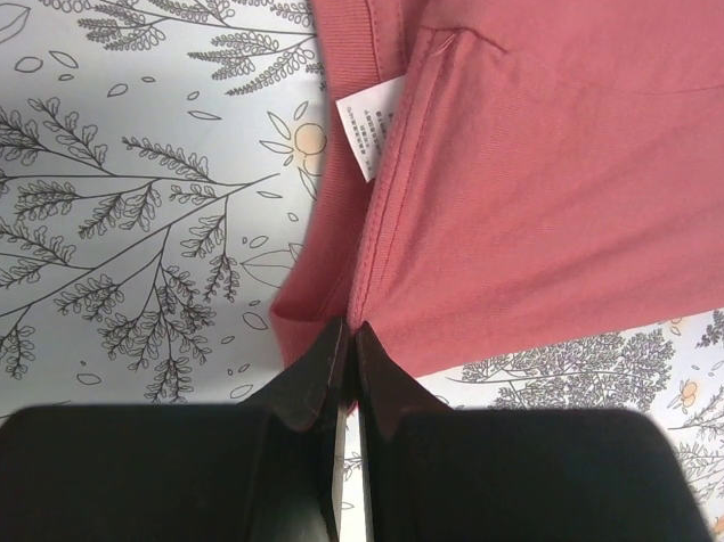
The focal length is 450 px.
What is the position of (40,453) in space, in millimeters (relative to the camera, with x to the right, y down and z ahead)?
(-23, 13, 31)

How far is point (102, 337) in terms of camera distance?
0.142 metres

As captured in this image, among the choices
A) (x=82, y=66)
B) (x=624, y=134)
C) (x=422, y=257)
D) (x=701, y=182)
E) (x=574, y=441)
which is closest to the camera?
(x=574, y=441)

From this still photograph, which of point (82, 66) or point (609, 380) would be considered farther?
point (609, 380)

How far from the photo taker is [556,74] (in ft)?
0.520

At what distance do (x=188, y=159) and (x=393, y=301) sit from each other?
81 mm

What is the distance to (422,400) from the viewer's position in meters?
0.082

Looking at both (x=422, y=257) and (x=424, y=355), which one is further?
(x=424, y=355)

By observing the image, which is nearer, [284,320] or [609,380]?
[284,320]

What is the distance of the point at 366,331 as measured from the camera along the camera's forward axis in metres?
0.128

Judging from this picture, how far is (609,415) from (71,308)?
0.150 m

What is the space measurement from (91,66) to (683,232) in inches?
9.34

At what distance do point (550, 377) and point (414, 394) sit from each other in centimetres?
15.2

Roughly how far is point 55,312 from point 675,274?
0.827 ft

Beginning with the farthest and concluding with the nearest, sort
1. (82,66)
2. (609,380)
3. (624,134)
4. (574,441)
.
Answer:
1. (609,380)
2. (624,134)
3. (82,66)
4. (574,441)

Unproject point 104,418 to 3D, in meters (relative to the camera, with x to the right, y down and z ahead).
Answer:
(-0.020, 0.011, 0.033)

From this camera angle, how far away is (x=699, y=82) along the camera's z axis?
0.182m

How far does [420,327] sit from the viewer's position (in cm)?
17.0

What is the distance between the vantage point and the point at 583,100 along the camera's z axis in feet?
0.544

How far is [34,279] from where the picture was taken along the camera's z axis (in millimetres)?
131

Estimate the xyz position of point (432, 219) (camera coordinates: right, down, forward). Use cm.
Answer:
(2.4, -1.7, 15.2)

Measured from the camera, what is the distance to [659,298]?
8.40 inches
